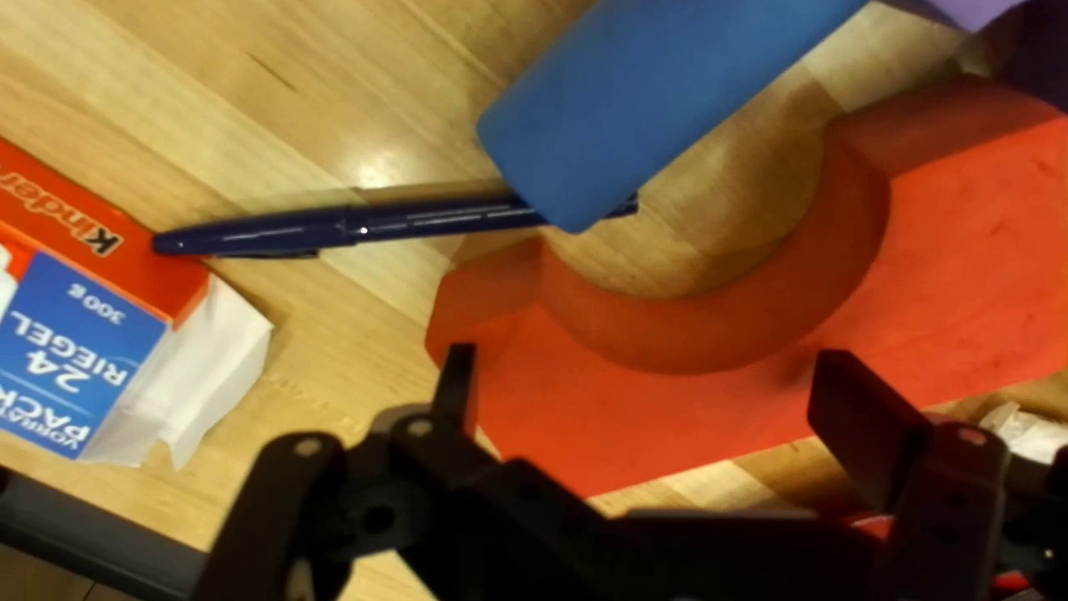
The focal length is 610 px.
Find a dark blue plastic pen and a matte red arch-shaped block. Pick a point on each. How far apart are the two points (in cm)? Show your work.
Dark blue plastic pen: pixel (290, 234), depth ≈ 17.7 cm
Matte red arch-shaped block: pixel (639, 389), depth ≈ 16.3 cm
Offset in the image plane ≈ 10.7 cm
Depth offset = 17.7 − 16.3 = 1.4 cm
Straight-line distance = √(offset in the image plane² + depth offset²) = √(10.7² + 1.4²) = 10.8 cm
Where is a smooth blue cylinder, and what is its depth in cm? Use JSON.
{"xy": [657, 65], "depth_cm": 11.9}
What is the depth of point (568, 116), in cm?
12.7
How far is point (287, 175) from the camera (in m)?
0.174
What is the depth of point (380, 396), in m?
0.224
